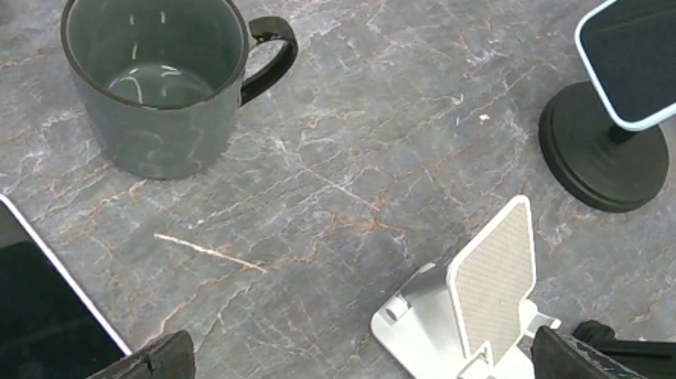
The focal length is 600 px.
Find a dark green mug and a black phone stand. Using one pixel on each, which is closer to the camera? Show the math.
Dark green mug: at (159, 44), depth ≈ 35.0 cm
Black phone stand: at (612, 168), depth ≈ 45.2 cm
Compare the depths: 35.0 < 45.2
Closer to the camera: dark green mug
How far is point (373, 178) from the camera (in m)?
0.410
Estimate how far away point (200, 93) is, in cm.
38.3
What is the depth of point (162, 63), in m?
0.370
